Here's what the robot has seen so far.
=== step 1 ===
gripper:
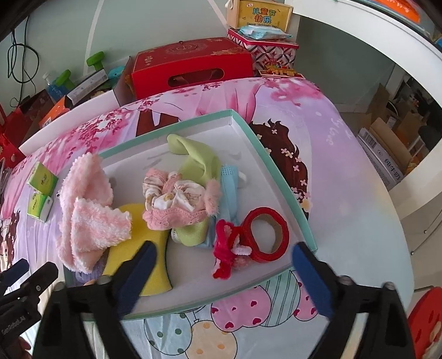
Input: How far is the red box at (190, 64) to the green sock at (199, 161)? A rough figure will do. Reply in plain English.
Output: Approximately 37 centimetres.
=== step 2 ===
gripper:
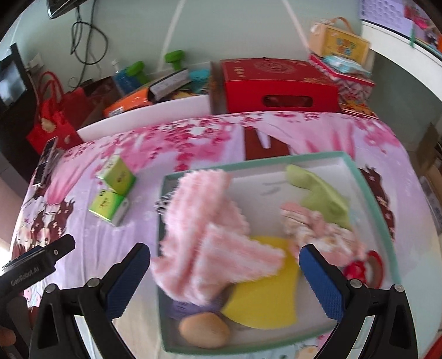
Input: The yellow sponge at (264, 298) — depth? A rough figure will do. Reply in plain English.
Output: I'd estimate 14 centimetres.
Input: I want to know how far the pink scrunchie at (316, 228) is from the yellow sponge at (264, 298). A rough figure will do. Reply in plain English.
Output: Roughly 9 centimetres in a straight line.
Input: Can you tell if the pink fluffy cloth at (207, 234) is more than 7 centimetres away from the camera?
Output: Yes
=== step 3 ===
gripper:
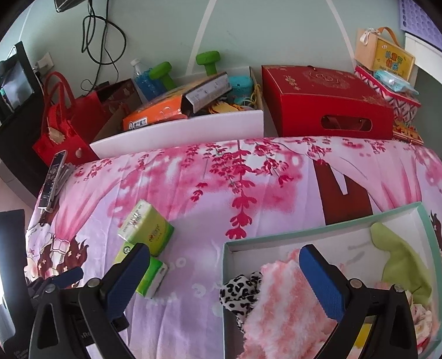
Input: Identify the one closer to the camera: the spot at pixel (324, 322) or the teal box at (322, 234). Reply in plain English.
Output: The spot at pixel (324, 322) is nearer.
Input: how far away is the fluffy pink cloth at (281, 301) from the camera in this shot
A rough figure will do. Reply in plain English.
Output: Maybe 10 centimetres.
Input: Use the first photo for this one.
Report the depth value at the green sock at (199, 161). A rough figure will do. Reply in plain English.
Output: The green sock at (199, 161) sits about 18 centimetres away.
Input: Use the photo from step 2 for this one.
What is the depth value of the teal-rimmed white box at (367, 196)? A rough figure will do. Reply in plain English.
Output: Somewhere near 20 centimetres.
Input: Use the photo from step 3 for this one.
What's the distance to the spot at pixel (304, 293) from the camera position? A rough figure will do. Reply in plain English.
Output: Looks like 9 centimetres.
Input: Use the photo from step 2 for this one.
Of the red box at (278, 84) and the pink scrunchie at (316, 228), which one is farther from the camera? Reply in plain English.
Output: The red box is the more distant one.
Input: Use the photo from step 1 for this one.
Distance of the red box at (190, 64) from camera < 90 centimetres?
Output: Yes
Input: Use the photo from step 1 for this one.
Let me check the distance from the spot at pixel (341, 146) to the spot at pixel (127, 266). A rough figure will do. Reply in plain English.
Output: Around 34 centimetres.
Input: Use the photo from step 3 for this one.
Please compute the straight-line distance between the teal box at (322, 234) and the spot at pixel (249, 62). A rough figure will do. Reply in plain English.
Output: That's roughly 53 centimetres.
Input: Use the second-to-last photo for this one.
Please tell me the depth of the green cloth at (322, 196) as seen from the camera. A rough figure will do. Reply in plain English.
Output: Looks like 20 centimetres.
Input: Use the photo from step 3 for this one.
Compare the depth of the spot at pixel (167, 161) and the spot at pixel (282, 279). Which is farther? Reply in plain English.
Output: The spot at pixel (167, 161), I'd say.
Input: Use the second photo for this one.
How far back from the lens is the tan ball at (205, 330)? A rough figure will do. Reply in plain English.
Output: It's about 13 centimetres away.
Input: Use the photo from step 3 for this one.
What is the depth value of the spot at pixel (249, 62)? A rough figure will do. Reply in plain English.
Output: Looks like 48 centimetres.
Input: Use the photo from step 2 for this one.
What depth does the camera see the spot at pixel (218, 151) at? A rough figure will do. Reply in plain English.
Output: 31 centimetres or so.
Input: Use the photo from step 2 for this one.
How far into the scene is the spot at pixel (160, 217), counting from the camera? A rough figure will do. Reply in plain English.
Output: It's 21 centimetres away.
